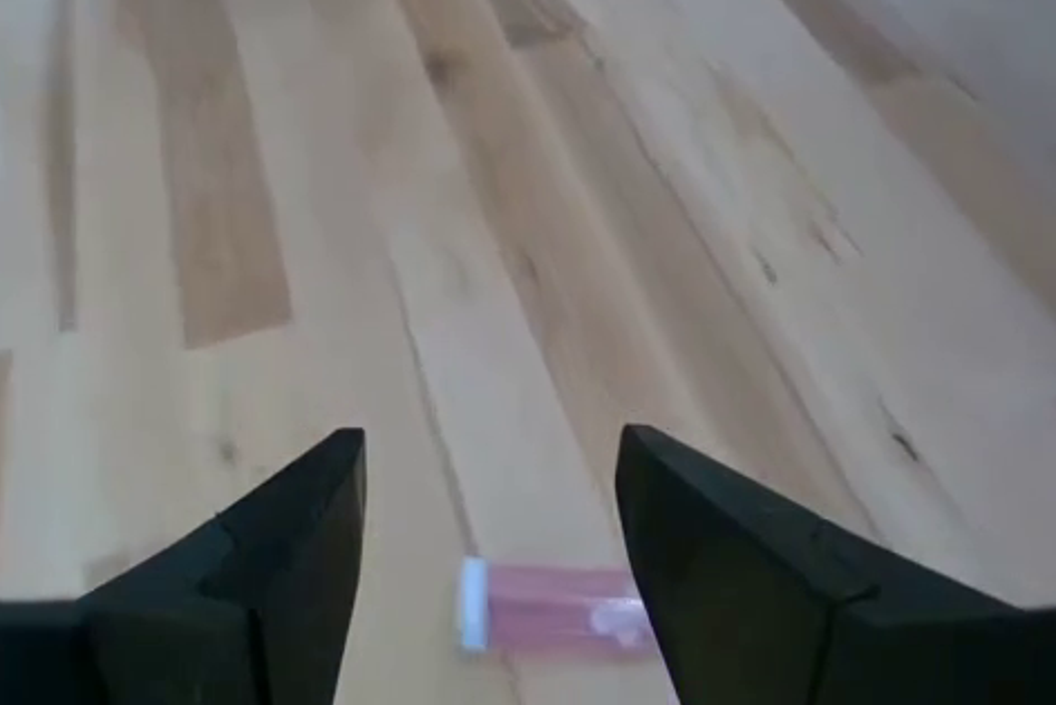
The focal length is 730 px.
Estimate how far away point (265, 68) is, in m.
0.37
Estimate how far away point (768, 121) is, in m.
0.31
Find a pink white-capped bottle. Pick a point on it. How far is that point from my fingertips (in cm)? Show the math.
Where the fingertips would meet: pixel (496, 457), depth ≈ 10.9 cm
Pink white-capped bottle: pixel (553, 605), depth ≈ 22.4 cm
Ahead = object depth - fingertip depth = 22.4 - 10.9 = 11.5 cm
Right of the fingertips ≈ 2.9 cm
Down from the fingertips ≈ 6.5 cm
Straight-line distance = sqrt(ahead^2 + right^2 + down^2) = sqrt(11.5^2 + 2.9^2 + 6.5^2) = 13.5 cm
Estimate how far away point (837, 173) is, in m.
0.29
